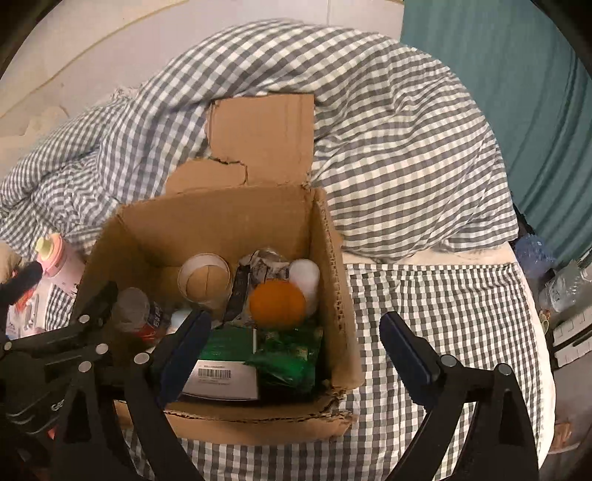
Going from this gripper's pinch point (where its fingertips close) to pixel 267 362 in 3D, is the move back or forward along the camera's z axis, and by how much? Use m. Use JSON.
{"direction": "forward", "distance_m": 0.054}

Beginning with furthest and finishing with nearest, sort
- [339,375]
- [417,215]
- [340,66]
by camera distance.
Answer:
1. [417,215]
2. [340,66]
3. [339,375]

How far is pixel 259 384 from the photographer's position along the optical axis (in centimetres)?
18.2

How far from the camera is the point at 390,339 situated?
0.095 meters

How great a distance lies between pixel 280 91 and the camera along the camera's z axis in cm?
20.6

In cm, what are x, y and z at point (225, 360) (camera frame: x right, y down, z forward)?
(-6.6, 10.8, 19.4)

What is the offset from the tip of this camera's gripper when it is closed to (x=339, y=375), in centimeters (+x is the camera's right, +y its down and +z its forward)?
(3.0, 5.1, 0.7)

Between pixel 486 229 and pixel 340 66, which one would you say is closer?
pixel 340 66

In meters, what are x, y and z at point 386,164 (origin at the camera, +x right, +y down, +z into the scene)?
(0.109, -0.097, 0.242)

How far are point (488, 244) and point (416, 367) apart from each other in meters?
0.377

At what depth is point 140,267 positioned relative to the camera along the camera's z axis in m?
0.294

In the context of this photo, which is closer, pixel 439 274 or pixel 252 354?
pixel 252 354

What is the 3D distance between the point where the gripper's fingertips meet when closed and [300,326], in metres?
0.105

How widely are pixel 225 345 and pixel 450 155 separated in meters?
0.359

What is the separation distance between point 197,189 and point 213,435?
0.837 ft

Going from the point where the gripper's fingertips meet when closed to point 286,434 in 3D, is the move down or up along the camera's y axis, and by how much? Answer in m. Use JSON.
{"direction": "down", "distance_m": 0.094}

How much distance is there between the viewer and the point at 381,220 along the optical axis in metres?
0.280

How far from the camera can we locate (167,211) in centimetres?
25.9

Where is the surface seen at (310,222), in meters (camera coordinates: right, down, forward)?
(0.021, -0.030, 0.286)

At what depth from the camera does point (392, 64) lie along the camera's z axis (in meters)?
0.200

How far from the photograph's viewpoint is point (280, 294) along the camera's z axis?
0.219 meters

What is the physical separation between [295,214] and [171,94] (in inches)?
8.19

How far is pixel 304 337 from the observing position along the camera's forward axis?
21.3 cm

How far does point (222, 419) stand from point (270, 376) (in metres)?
0.073

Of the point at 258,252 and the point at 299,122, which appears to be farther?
the point at 258,252

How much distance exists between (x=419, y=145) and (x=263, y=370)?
305 mm

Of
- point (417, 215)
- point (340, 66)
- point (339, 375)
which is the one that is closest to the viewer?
point (339, 375)
